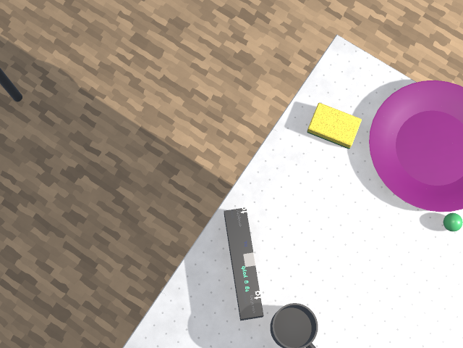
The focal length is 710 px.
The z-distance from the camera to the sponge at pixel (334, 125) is 4.5 ft.
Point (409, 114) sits 4.6 ft from the camera.
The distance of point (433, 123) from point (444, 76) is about 2.6 ft.
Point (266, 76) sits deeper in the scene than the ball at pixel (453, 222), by 2.7 ft.
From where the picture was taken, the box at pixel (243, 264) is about 4.2 ft away.
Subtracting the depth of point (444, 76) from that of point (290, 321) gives -2.7 ft.
